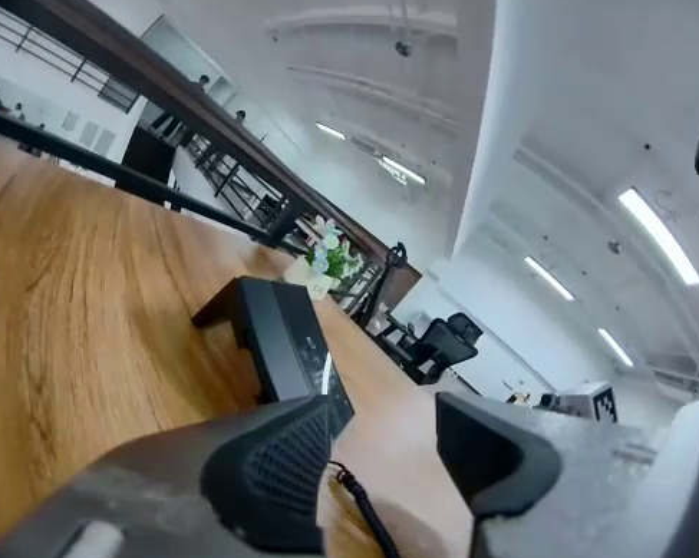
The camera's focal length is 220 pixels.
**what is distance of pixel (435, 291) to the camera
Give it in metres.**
Around 4.64 m.

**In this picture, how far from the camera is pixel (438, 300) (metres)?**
Around 4.60 m.

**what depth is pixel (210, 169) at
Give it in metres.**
Around 3.71 m.

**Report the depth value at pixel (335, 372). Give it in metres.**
Around 0.26 m.

